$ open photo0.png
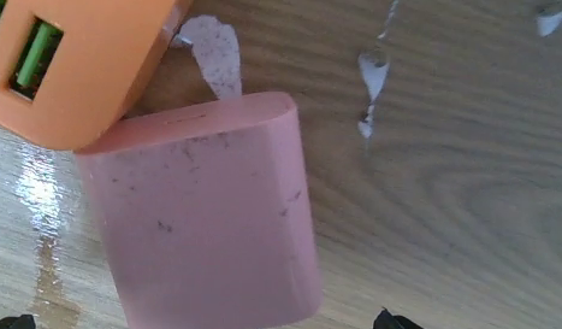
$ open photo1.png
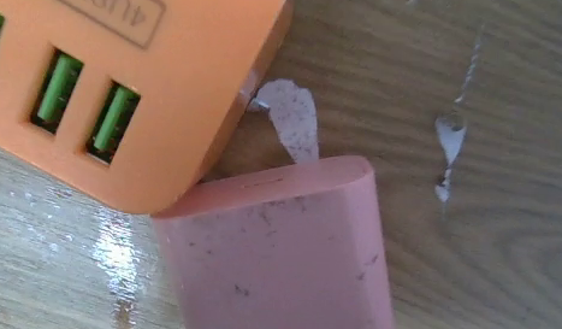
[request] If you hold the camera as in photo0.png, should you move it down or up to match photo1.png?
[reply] up
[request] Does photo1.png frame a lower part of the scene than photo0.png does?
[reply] no
